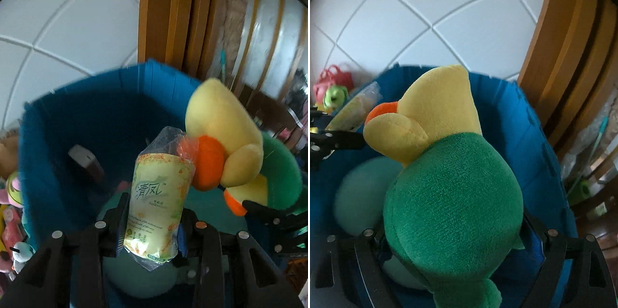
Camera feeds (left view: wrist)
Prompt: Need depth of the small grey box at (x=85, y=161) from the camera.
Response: The camera is 37.6 cm from the small grey box at (x=85, y=161).

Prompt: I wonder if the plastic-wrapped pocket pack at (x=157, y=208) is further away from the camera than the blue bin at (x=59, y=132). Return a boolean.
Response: False

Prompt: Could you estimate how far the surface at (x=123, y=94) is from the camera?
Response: Roughly 43.9 cm from the viewpoint.

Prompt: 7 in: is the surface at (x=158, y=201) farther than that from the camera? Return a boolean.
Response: False

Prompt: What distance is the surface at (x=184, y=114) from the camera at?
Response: Somewhere near 38.7 cm.

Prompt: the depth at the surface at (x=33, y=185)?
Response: Around 13.6 cm.

